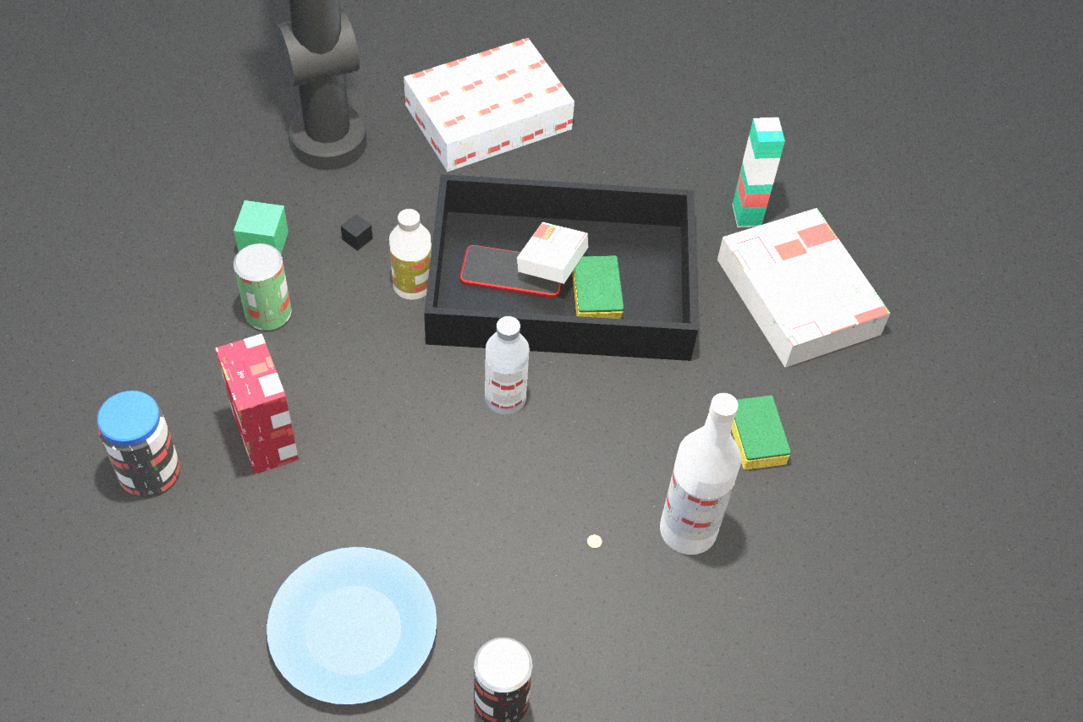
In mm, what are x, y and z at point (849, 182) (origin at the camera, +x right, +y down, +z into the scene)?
(491, -285, 2126)

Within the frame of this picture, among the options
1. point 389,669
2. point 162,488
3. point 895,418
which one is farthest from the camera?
point 895,418

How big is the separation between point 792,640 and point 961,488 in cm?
34.0

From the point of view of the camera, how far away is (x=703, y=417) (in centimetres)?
185.9

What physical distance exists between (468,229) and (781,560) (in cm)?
69.0

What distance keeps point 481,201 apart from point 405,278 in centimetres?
19.6

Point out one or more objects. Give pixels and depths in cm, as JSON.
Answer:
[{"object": "bottle", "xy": [506, 368], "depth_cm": 175.4}]

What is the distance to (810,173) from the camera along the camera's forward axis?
2.132 meters

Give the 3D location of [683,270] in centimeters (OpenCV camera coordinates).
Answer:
(21.0, -13.4, 198.2)

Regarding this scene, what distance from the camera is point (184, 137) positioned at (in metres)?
2.116

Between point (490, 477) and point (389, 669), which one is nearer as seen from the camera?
point (389, 669)

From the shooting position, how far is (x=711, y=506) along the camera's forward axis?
1.632 meters

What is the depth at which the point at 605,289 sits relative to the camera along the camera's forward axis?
1932 millimetres

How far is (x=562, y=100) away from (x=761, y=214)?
36.5 cm

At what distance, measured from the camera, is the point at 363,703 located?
5.257ft

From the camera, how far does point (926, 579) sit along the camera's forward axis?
5.679ft

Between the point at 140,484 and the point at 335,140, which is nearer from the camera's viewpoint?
the point at 140,484

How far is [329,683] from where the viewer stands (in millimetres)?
1604
